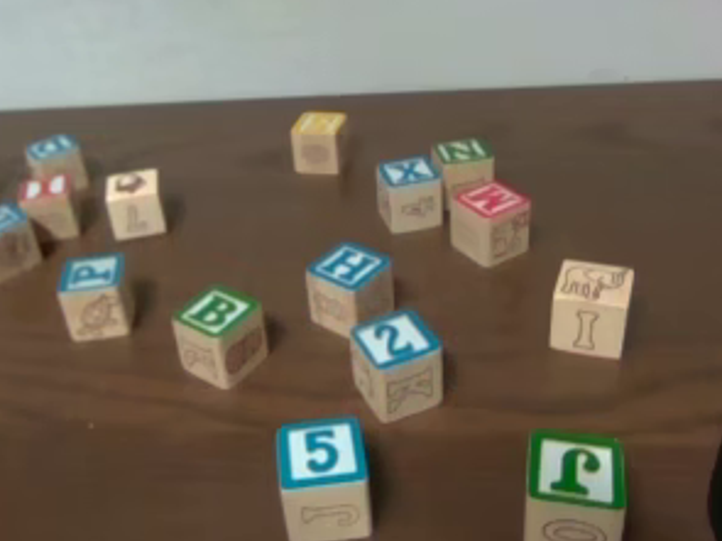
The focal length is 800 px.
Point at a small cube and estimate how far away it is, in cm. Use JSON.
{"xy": [591, 294], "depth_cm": 33.2}
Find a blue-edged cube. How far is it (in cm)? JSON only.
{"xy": [91, 285], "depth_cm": 37.9}
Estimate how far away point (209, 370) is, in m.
0.352
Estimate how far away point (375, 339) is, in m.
0.324
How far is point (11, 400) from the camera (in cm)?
36.3
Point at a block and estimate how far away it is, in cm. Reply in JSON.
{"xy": [576, 478], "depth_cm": 25.5}
